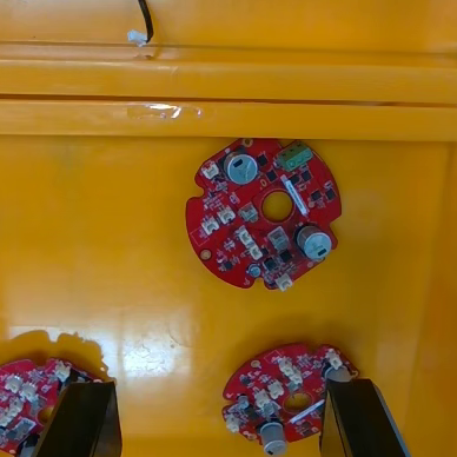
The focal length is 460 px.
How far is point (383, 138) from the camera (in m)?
0.201
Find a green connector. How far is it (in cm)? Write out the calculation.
Pixel: (293, 156)
Edges: (280, 165), (307, 147)
Size in the image = sqrt((307 - 280)**2 + (165 - 147)**2) = 32 px
Physical size ~ 1.8 cm
Depth = focal length * physical size / size in the image = 460 * 1.8 / 32 = 25.9 cm
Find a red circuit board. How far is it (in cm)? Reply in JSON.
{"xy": [6, 406], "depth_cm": 29.7}
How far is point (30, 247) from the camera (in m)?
0.280
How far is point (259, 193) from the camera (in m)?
0.266
